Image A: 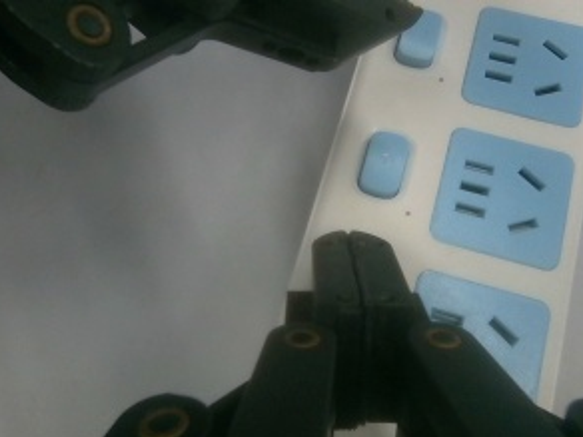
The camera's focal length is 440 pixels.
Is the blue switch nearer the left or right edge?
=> right
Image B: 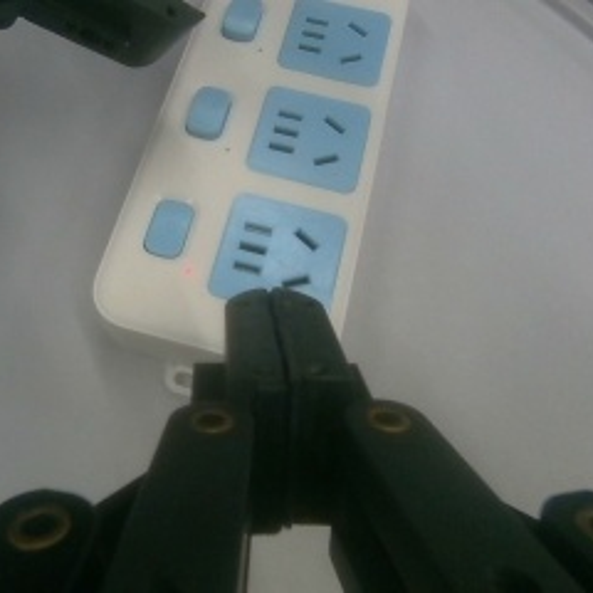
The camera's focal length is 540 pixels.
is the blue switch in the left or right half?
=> left
